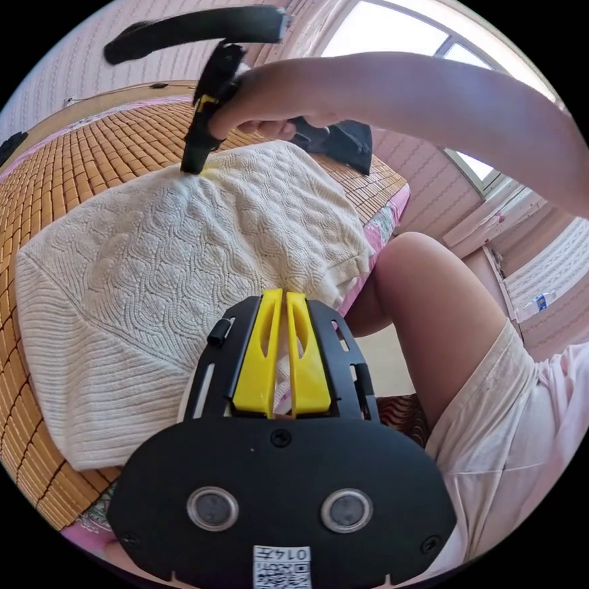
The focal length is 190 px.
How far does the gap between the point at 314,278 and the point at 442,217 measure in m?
1.777

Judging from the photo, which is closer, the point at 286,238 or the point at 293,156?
the point at 286,238

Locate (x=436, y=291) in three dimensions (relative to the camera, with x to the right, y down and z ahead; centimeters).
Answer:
(21.8, -0.3, 24.2)

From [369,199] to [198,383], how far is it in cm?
53.2

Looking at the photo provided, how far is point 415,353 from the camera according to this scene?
0.259 metres

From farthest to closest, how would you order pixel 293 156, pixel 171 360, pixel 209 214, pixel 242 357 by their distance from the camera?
pixel 293 156, pixel 209 214, pixel 171 360, pixel 242 357

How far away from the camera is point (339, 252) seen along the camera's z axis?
0.249 metres

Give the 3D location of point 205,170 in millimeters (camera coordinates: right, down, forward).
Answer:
(-118, -164, 201)

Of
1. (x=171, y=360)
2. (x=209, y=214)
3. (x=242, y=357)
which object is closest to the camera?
(x=242, y=357)

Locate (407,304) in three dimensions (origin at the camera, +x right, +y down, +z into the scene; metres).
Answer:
(0.187, 0.017, 0.280)

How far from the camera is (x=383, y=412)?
0.921ft

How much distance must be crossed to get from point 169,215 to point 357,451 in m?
0.225

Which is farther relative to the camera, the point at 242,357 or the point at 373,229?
the point at 373,229

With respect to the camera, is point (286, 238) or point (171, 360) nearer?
point (171, 360)

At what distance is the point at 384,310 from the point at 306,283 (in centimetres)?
23.9

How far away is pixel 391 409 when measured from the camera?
27.4 centimetres

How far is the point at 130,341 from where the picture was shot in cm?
10.5

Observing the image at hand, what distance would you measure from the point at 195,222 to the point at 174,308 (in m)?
0.092

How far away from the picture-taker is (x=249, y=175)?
9.08 inches

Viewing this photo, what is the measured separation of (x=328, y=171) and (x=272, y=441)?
0.539 meters

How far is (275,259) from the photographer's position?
7.56 inches

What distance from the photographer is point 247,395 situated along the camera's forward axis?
0.208 ft

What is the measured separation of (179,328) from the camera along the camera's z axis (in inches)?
5.16
